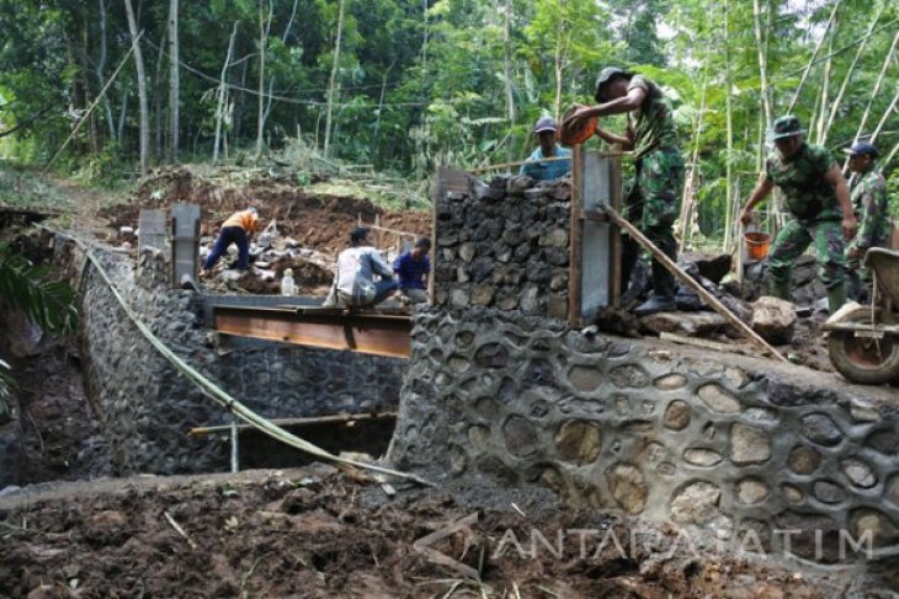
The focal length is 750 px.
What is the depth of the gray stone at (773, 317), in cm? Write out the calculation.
Opposite edges: (773, 296), (774, 345)
True size ~ 33.1 cm
Apparent size = sqrt((774 - 773)**2 + (345 - 296)**2) = 49 px
Distance from the camera = focal length * true size / apparent size = 750 * 33.1 / 49 = 506.6 cm
